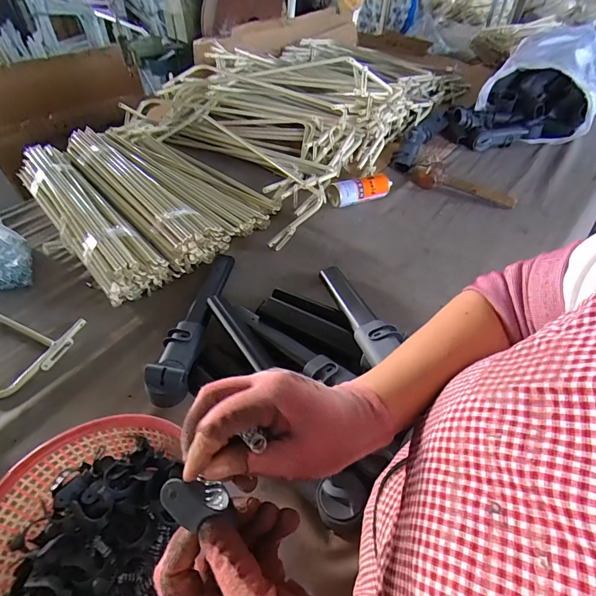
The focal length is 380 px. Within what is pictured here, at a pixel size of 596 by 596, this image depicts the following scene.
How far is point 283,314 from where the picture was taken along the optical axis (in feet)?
2.425

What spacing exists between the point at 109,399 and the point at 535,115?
1.635 m

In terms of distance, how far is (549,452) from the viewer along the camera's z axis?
6.97 inches

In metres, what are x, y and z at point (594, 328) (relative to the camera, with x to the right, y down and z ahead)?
(0.160, 0.016, 0.204)

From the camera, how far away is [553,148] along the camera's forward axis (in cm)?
132.6

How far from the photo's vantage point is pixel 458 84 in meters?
1.704

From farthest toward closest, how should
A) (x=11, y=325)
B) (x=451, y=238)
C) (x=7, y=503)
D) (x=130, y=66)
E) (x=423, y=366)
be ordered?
(x=130, y=66) > (x=451, y=238) > (x=11, y=325) > (x=7, y=503) > (x=423, y=366)

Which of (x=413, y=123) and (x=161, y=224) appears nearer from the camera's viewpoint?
(x=161, y=224)

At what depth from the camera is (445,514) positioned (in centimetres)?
20.3

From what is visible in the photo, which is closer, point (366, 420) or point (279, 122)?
point (366, 420)

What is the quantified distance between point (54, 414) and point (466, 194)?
45.03 inches

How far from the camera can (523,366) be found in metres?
0.219

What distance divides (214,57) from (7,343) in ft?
3.780

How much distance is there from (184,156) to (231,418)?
45.72 inches

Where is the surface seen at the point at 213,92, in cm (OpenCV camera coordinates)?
(-29.1, -70.9, 130.4)

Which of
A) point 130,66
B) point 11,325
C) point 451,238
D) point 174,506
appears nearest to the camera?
point 174,506

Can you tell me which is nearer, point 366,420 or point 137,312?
point 366,420

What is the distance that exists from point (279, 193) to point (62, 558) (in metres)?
0.847

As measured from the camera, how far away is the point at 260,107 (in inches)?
52.43

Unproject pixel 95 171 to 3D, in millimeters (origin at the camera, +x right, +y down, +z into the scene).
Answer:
(-568, -355, 1059)

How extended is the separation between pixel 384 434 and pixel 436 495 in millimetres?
65

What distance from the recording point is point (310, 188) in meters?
0.980

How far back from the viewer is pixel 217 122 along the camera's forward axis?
1285mm
